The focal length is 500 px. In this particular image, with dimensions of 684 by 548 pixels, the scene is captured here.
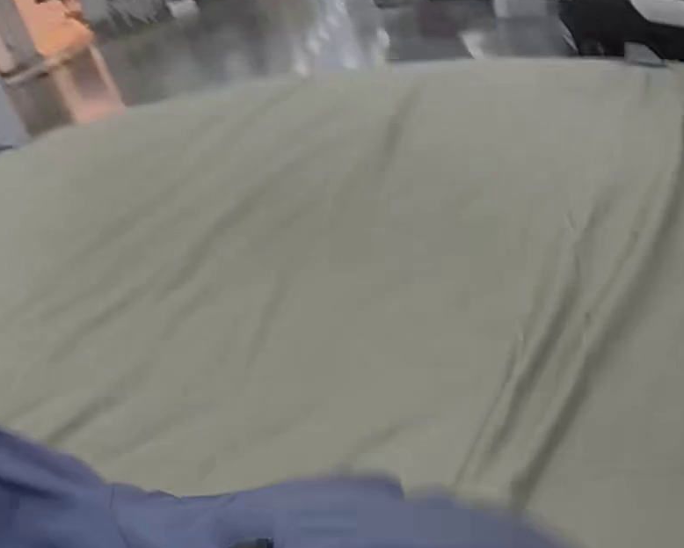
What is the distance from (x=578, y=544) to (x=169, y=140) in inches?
30.50

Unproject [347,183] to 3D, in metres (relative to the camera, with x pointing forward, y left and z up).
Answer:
(0.555, -0.008, 0.101)

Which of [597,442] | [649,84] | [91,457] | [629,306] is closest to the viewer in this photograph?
[597,442]

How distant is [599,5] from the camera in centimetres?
185.7

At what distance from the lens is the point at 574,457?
0.272 meters

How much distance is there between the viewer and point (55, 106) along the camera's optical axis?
3.425 metres

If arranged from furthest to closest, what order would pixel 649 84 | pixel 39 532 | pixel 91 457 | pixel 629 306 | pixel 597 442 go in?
pixel 649 84, pixel 629 306, pixel 91 457, pixel 597 442, pixel 39 532

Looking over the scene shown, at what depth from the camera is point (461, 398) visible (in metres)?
0.319

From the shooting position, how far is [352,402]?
0.329 m

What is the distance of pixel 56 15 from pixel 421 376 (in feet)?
26.877

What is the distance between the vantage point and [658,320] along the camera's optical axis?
341 mm

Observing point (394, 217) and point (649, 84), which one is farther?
point (649, 84)

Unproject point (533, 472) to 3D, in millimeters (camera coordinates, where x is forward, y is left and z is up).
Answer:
(270, -117, -113)

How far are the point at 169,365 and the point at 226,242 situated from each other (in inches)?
6.40

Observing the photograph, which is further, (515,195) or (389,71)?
(389,71)

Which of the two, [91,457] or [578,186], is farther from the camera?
[578,186]

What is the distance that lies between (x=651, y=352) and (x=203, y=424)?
0.328 m

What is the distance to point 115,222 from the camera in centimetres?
59.0

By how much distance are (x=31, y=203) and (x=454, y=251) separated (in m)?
0.679

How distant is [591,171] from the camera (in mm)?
511

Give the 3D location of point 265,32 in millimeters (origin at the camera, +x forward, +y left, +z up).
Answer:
(3534, 523, 1846)

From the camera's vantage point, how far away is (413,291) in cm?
40.4

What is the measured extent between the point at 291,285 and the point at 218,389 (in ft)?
0.390
